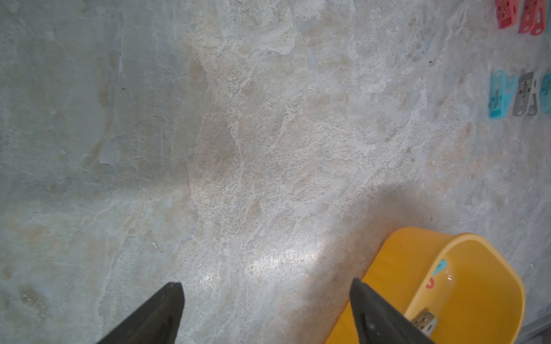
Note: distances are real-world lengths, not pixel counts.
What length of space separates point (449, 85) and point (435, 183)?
11.6cm

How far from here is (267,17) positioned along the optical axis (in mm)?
179

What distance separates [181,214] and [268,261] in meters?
0.096

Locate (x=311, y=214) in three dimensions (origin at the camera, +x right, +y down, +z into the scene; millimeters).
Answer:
(46, 37, 207)

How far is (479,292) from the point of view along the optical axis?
235 millimetres

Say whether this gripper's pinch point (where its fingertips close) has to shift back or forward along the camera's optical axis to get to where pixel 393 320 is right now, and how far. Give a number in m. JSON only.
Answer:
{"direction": "back", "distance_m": 0.026}

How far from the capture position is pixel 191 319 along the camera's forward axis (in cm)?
18.3

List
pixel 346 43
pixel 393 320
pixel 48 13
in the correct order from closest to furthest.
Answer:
1. pixel 393 320
2. pixel 48 13
3. pixel 346 43

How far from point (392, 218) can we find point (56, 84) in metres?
0.342

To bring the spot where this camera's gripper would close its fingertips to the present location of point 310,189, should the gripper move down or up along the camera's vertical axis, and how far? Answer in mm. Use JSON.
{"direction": "up", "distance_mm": 39}

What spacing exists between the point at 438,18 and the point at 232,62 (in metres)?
0.254

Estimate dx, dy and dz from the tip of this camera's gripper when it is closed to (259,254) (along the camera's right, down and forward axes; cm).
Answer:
(-1.0, 2.2, 10.0)

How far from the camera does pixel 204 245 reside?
181 mm

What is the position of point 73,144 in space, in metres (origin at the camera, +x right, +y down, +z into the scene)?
(-0.153, -0.025, 0.151)

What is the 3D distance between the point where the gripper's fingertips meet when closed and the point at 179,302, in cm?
4.7

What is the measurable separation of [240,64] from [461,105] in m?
0.285

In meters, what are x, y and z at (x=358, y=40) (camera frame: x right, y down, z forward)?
(0.095, -0.138, 0.204)

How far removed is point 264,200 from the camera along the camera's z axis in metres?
0.193

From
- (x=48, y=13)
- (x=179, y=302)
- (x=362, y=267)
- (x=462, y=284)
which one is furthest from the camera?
(x=462, y=284)

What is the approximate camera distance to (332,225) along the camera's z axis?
0.215m

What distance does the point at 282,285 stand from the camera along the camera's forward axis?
0.205 meters

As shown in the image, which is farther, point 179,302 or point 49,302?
point 49,302

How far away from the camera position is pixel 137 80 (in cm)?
15.8

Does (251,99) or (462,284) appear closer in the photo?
(251,99)

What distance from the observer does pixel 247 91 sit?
18.0 centimetres

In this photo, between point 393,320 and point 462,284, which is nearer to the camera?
point 393,320

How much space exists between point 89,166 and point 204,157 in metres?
0.089
